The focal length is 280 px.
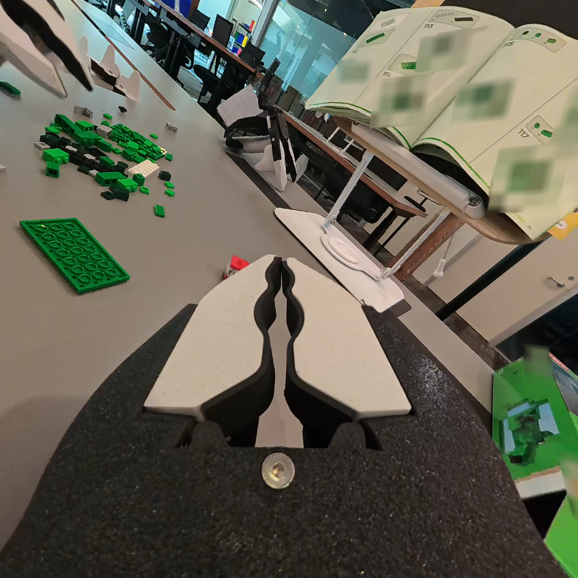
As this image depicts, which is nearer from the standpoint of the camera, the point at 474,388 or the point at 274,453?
the point at 274,453

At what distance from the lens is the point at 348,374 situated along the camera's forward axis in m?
0.07

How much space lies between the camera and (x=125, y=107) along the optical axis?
1.331 feet

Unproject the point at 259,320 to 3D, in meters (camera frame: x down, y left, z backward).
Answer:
(0.010, 0.010, -0.090)

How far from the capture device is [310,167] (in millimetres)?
2363

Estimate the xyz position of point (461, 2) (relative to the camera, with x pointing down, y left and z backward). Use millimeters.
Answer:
(-371, -222, -349)

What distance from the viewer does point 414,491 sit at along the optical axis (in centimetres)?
4.9

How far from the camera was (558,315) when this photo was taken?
293.1 centimetres

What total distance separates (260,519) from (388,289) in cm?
43.9

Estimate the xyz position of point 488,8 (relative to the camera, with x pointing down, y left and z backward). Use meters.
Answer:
(-0.346, -0.244, -0.333)

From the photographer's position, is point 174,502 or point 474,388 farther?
point 474,388

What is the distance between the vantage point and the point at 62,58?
0.802 feet

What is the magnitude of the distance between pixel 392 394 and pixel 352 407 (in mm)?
11

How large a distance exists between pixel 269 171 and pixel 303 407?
52.8 centimetres

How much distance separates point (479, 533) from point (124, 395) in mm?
72

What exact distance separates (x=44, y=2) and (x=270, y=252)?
305 mm

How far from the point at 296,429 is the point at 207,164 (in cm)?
39.8

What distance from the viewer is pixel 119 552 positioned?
0.04 m

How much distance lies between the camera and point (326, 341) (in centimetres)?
8.2

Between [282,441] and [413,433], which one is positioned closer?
[413,433]

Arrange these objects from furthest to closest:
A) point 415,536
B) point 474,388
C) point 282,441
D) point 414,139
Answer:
1. point 474,388
2. point 414,139
3. point 282,441
4. point 415,536

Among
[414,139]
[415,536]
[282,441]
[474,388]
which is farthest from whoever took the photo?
[474,388]

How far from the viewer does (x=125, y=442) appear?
5.7cm
